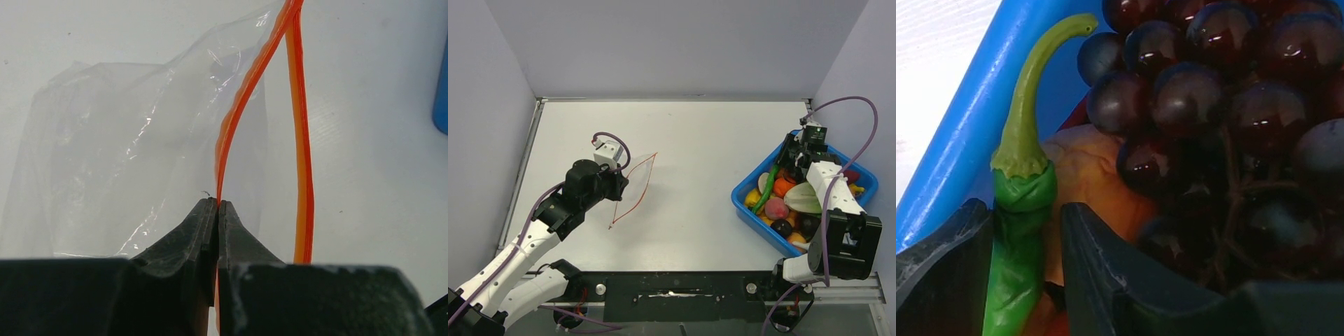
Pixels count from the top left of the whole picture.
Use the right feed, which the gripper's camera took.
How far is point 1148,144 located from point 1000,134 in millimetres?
45

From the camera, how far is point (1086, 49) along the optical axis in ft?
0.498

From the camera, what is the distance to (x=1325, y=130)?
10.8cm

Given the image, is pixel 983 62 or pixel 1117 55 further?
pixel 1117 55

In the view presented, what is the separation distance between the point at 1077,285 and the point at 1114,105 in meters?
0.052

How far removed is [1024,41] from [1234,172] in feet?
0.231

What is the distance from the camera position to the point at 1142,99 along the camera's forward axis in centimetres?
12.9

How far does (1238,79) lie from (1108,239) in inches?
2.38

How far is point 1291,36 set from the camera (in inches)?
4.73

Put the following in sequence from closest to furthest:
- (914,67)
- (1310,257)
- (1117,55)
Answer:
(1310,257), (1117,55), (914,67)

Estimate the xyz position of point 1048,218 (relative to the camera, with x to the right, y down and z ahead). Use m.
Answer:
(-0.024, 0.017, 0.144)

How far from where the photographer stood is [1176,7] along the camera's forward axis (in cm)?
14.4

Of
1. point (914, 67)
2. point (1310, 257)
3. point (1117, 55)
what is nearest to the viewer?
point (1310, 257)

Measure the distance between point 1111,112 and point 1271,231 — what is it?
0.171ft

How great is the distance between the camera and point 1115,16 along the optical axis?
0.148m

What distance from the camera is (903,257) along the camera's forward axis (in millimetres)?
84

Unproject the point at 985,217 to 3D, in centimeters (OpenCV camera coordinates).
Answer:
(-3.7, 1.4, 11.9)

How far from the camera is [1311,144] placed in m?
0.109

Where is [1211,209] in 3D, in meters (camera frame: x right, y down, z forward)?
(0.027, 0.012, 0.143)

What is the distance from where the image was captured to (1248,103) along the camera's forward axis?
119 millimetres

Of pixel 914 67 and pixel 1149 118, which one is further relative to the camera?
pixel 914 67

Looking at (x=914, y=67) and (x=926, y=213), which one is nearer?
(x=926, y=213)

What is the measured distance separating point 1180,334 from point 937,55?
9.81 inches
